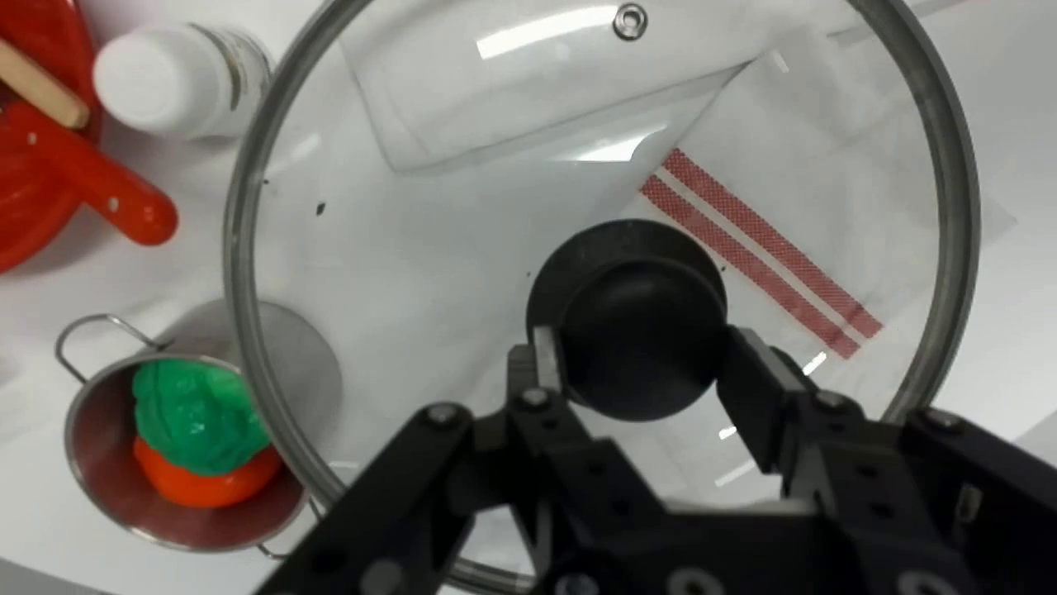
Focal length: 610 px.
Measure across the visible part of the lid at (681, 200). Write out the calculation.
Real size ≈ 24.8 cm
Edge pixels: (225, 268), (972, 158)
Size in the image = √((972 − 225)² + (268 − 158)²) = 755 px
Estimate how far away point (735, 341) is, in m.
0.16
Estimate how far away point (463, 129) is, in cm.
26.3
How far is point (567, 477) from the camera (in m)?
0.10
